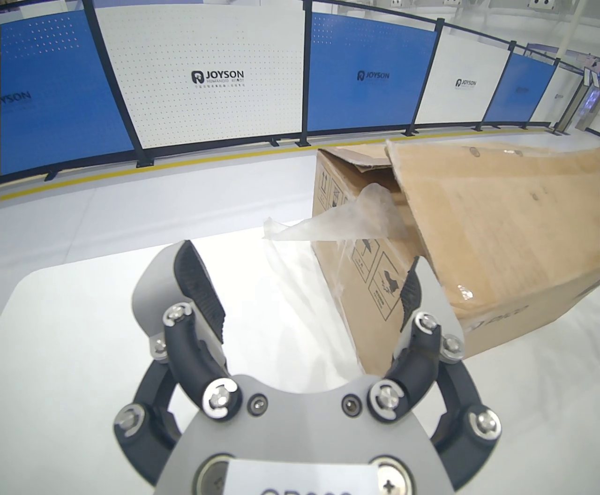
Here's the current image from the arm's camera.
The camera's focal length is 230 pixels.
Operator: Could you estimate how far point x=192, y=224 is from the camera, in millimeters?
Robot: 1367 mm.
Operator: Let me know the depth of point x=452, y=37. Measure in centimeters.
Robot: 218.5 cm.
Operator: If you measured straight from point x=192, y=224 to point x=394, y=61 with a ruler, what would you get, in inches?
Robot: 99.7 in.
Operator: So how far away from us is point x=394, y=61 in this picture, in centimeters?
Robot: 220.1 cm.
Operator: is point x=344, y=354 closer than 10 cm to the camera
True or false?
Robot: False.
